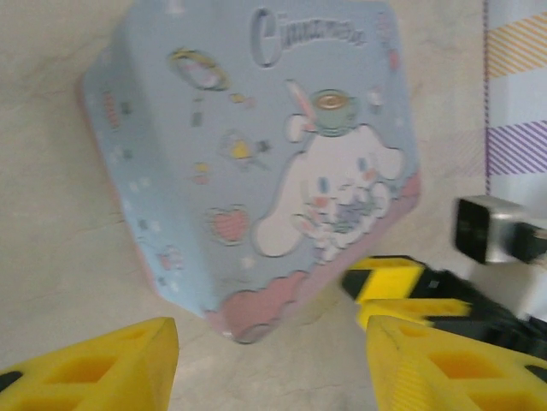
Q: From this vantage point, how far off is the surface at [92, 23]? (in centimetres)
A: 16.0 centimetres.
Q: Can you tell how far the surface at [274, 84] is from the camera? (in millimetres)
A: 137 millimetres.
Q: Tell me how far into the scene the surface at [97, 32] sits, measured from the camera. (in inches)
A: 6.3 inches.
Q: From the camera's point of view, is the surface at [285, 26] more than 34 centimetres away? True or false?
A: False.
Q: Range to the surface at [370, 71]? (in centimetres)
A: 18.4 centimetres.
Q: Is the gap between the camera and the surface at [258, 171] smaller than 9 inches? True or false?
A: True.
